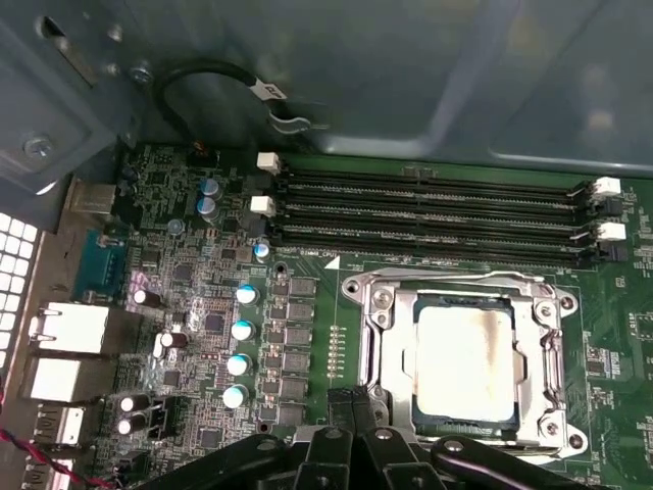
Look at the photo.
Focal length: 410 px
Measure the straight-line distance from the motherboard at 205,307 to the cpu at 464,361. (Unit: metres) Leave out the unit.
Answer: 0.11
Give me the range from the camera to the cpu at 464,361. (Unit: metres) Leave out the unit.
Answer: 0.16
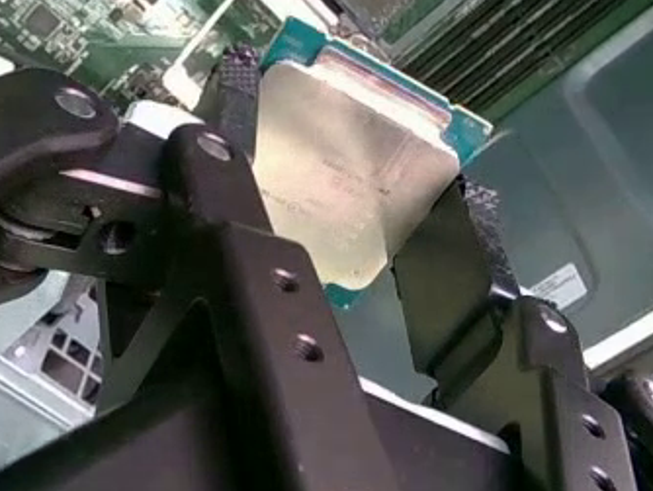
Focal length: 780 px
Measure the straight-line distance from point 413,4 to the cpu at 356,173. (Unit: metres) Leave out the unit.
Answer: 0.18
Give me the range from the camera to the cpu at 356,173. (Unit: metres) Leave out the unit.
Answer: 0.15
